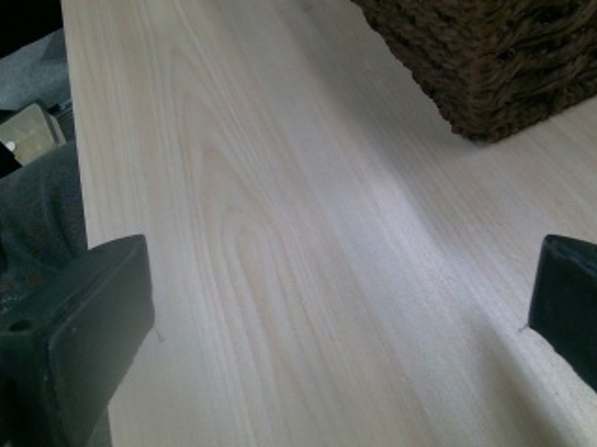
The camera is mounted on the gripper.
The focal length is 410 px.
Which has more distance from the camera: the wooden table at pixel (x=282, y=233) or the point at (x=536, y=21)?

the wooden table at pixel (x=282, y=233)

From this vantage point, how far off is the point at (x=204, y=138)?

approx. 201 mm

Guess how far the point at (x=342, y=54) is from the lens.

approx. 198 mm

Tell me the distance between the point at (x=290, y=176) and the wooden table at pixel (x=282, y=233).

approx. 27 mm

